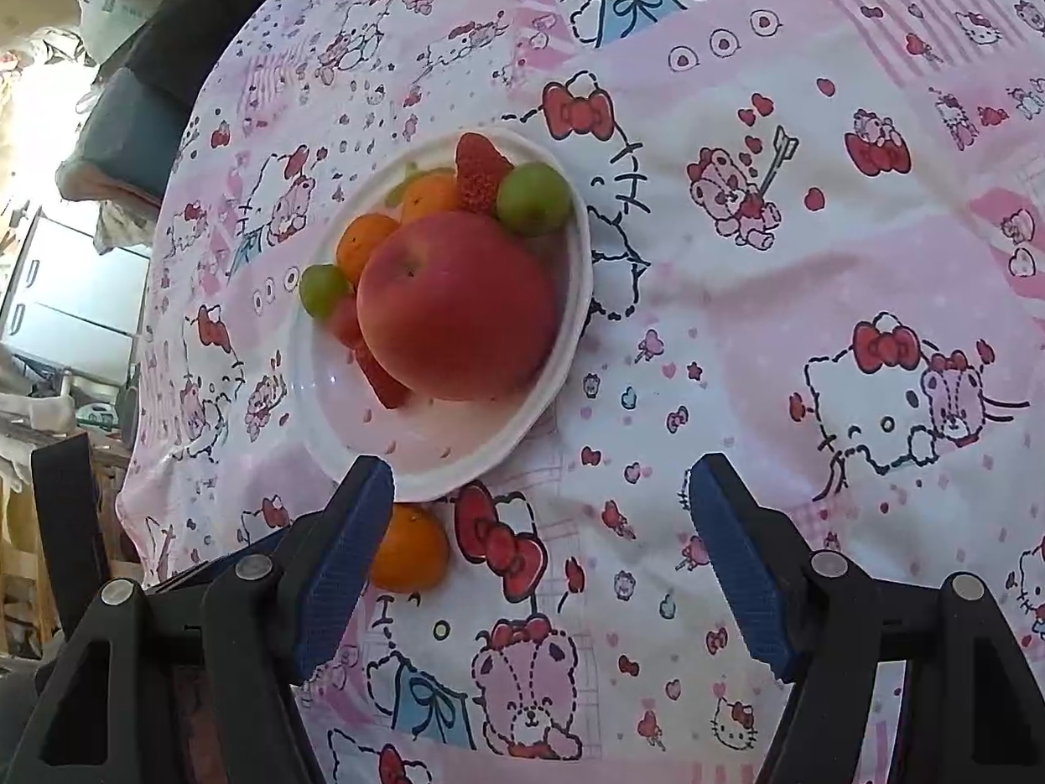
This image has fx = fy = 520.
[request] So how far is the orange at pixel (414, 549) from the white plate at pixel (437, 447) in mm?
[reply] approximately 54 millimetres
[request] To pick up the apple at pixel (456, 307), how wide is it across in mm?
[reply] approximately 83 millimetres
